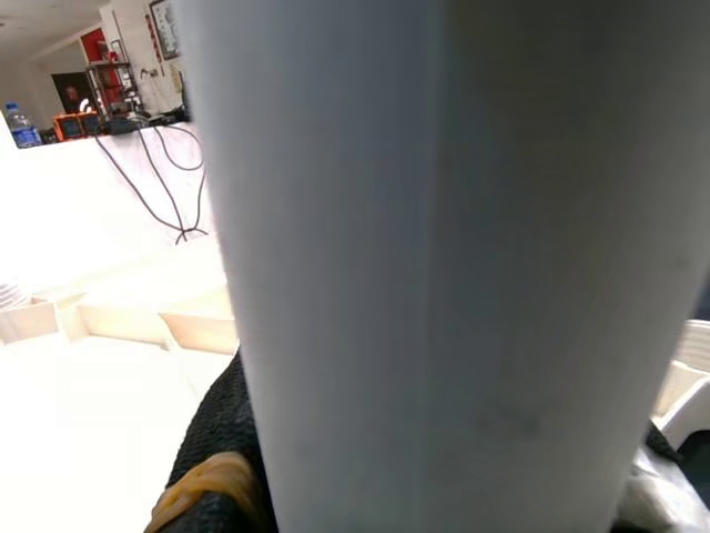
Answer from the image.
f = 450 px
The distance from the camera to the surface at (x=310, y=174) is 46 mm.
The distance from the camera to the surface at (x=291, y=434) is 60 mm.
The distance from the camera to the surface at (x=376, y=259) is 47 mm.
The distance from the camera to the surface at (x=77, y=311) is 397 mm.
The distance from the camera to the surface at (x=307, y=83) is 43 mm.
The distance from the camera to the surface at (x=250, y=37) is 43 mm.
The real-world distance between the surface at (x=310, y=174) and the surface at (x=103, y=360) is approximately 384 mm.
